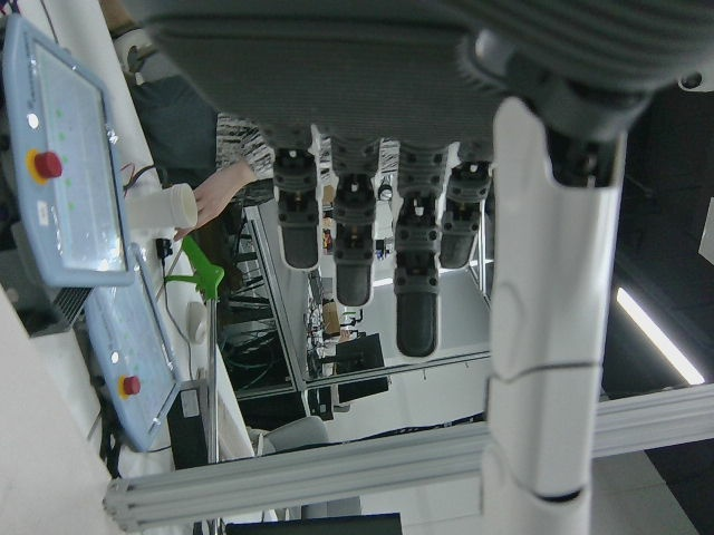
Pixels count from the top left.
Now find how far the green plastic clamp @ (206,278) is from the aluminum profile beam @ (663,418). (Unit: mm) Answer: approximately 871 mm
